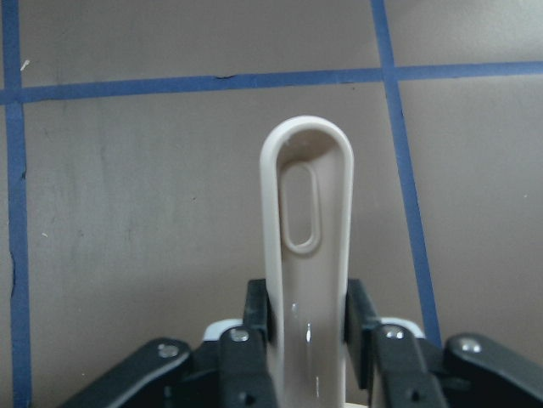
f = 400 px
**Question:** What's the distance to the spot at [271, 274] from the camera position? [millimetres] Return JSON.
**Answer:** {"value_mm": 140}

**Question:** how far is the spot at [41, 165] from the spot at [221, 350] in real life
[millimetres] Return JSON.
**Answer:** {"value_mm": 192}

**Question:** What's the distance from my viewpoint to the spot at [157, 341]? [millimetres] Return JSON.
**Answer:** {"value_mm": 107}

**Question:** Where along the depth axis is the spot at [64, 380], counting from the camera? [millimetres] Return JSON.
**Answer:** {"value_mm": 217}

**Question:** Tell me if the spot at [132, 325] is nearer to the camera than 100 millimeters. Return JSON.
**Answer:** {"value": false}

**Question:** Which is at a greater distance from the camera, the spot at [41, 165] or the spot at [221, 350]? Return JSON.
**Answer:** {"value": "spot at [41, 165]"}

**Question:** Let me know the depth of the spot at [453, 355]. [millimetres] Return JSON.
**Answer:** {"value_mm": 103}

